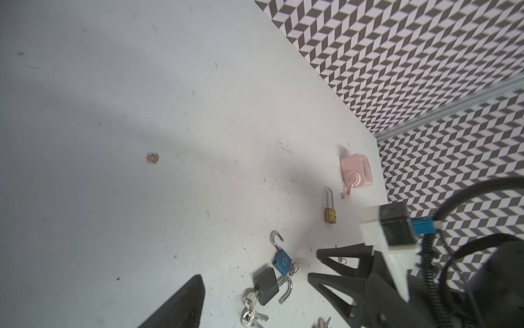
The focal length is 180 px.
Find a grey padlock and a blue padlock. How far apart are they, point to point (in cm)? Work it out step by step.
Grey padlock: pixel (266, 285), depth ~ 23.2 cm
Blue padlock: pixel (282, 260), depth ~ 26.4 cm
Offset in the image plane ~ 2.7 cm
Depth offset = 26.4 - 23.2 = 3.2 cm
Straight-line distance = sqrt(offset in the image plane**2 + depth offset**2) = sqrt(2.7**2 + 3.2**2) = 4.2 cm
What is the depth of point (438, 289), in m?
0.19
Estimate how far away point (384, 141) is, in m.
0.85
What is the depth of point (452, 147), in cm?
68.9
